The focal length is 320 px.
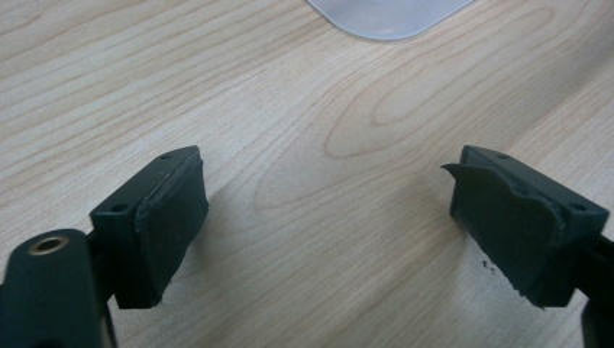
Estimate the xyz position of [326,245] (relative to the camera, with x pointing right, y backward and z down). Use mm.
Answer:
(6, -97, 22)

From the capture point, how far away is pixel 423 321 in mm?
89

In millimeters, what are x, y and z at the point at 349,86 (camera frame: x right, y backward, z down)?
(16, -122, -34)

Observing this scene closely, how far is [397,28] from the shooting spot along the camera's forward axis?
0.13 m

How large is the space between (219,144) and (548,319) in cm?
11.5

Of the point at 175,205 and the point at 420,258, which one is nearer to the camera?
the point at 175,205

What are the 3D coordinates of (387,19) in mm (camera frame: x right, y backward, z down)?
(35, -136, -67)

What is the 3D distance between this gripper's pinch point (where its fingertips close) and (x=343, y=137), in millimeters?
16

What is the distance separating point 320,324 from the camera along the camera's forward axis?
0.09 metres

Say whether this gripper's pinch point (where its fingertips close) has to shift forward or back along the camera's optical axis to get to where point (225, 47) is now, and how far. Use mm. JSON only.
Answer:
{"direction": "forward", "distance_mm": 18}

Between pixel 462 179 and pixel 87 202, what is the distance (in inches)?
4.55

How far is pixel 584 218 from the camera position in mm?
57

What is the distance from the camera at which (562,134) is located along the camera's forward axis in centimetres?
11.4

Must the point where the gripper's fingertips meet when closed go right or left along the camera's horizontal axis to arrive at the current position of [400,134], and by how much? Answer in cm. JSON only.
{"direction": "right", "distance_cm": 2.4}

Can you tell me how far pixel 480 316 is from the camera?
3.51 inches

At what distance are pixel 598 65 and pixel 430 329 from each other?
128mm

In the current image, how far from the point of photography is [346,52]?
0.13 m

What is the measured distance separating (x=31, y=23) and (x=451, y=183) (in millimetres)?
184

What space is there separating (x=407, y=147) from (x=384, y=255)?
0.04m

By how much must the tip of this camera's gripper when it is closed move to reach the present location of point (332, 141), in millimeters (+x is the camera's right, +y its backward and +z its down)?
(-1, 0, -14)

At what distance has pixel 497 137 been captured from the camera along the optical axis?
113 mm

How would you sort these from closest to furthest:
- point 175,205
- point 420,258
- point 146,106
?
1. point 175,205
2. point 420,258
3. point 146,106

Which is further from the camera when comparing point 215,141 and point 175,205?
point 215,141

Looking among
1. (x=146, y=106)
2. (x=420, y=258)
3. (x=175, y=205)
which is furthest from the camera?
(x=146, y=106)

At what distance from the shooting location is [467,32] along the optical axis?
134 millimetres

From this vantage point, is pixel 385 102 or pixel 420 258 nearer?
pixel 420 258

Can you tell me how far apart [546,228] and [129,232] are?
0.08 meters
